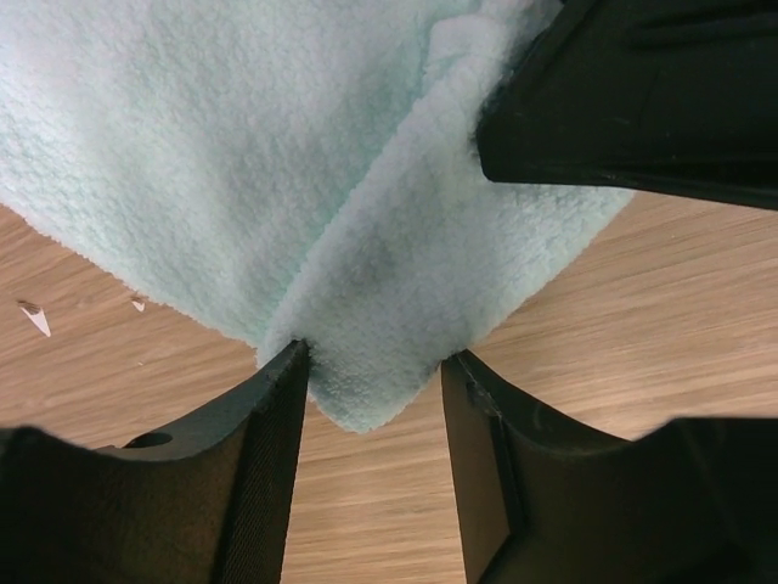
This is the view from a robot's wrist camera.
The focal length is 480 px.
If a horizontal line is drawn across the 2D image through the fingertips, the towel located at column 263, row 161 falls above it.
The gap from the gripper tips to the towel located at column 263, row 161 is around 6.6 cm.
